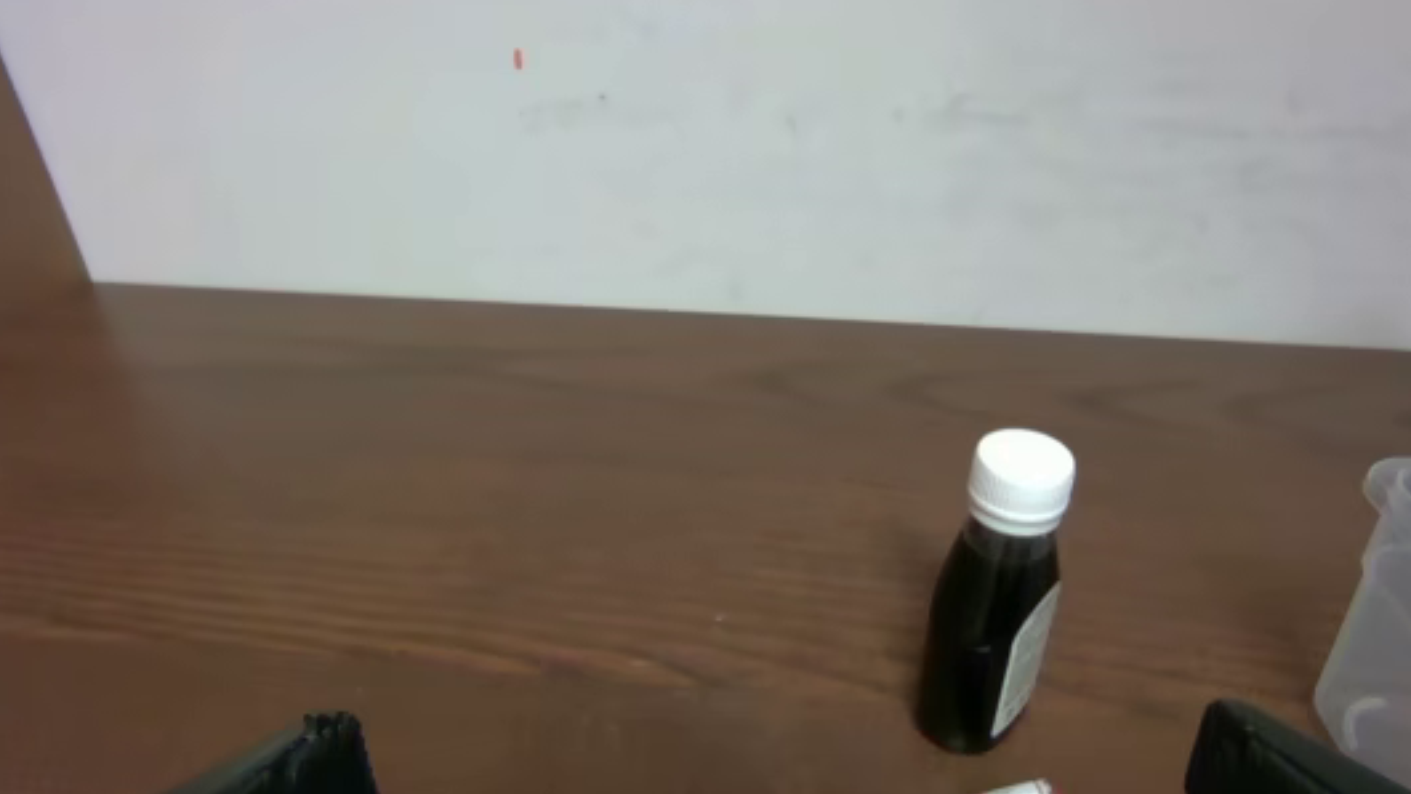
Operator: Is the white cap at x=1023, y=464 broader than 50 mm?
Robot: No
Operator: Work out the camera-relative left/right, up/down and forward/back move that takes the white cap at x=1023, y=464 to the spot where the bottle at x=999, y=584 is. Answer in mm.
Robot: 4 mm to the left, 37 mm down and 12 mm forward
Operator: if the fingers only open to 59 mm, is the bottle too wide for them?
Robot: No
